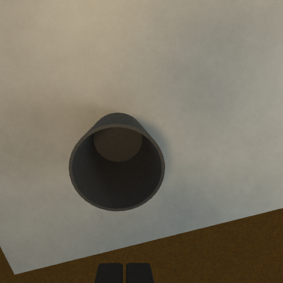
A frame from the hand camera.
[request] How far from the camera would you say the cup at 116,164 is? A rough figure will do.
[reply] Depth: 15 in.
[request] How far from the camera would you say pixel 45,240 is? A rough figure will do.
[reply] Depth: 17 in.
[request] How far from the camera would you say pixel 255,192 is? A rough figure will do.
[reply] Depth: 16 in.
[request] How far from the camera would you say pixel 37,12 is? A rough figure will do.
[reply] Depth: 13 in.
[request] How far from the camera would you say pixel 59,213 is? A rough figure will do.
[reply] Depth: 16 in.
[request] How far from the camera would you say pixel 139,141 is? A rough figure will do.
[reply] Depth: 15 in.
